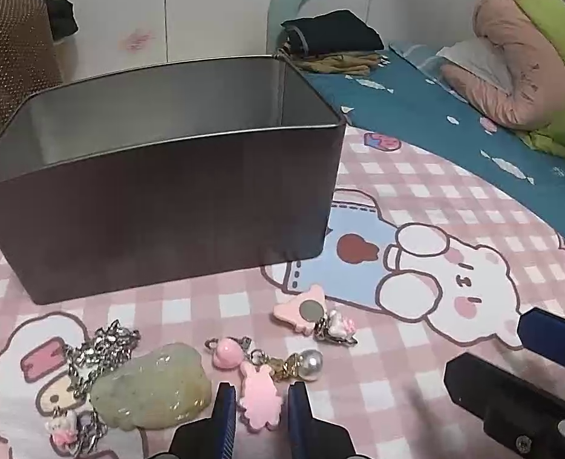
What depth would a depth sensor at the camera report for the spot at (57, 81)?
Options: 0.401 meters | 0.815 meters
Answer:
0.815 meters
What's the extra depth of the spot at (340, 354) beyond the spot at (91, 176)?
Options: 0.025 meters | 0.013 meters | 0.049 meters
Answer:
0.025 meters
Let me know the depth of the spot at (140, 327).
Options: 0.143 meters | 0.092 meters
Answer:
0.143 meters
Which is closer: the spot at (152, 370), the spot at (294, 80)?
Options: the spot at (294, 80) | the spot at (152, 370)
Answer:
the spot at (152, 370)
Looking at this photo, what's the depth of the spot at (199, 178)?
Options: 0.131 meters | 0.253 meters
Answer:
0.131 meters
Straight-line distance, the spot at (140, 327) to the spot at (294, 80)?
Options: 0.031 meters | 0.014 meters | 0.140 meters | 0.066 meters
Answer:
0.140 meters
